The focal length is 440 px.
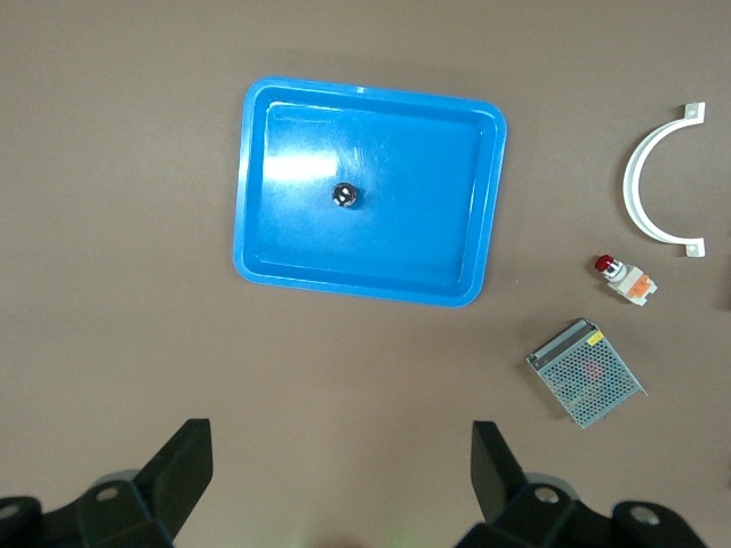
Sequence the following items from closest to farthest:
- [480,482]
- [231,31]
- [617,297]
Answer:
1. [480,482]
2. [231,31]
3. [617,297]

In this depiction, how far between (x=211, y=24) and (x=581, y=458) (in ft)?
2.605

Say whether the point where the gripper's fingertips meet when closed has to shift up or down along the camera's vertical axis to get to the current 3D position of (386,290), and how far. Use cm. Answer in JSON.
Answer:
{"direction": "up", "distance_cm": 4.7}

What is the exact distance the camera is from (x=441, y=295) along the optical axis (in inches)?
23.27

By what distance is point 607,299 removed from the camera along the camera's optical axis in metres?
0.614

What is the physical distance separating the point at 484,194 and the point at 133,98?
479 mm

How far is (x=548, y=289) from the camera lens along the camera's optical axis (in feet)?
2.012

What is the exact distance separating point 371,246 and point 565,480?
1.498ft

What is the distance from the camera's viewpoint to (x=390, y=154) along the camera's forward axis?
0.585 m

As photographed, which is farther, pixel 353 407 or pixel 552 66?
pixel 353 407

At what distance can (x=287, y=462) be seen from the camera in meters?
0.662

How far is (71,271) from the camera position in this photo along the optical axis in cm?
61.9

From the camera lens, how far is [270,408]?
64.8 centimetres

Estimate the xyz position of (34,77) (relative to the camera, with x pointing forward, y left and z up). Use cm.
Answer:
(57.7, 43.9, 26.5)

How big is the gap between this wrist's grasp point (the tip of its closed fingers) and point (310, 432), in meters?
0.521

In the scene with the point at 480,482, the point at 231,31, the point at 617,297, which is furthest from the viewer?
the point at 617,297

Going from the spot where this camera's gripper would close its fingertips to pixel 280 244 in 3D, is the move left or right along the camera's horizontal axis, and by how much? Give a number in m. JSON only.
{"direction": "left", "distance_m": 0.111}

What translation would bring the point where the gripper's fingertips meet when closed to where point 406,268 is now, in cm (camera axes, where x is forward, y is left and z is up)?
(44.6, -6.1, 7.6)

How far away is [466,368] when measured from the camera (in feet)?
2.079

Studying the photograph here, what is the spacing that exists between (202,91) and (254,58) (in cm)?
8.0

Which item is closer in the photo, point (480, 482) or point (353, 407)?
point (480, 482)

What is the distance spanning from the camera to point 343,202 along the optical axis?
21.63 inches

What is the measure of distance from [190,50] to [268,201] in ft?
0.710

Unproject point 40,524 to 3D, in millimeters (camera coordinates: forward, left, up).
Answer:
(99, 74, -56)

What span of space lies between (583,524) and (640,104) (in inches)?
24.76

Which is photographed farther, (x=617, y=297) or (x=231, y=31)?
(x=617, y=297)

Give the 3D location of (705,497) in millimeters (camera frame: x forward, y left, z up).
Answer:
(660, -505, -328)
